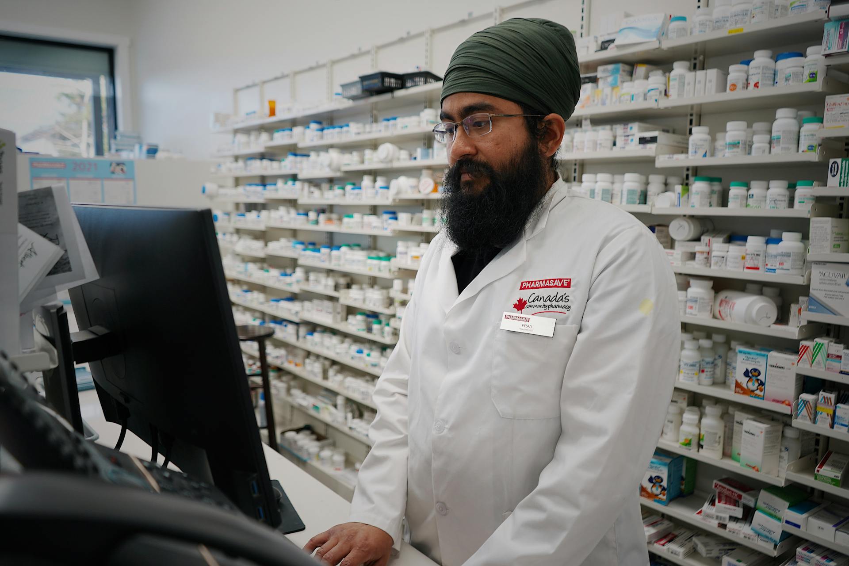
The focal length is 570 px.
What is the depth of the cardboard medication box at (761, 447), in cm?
208.0
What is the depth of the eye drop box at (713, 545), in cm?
230.9
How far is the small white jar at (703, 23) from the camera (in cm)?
210.7
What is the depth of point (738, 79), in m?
2.049
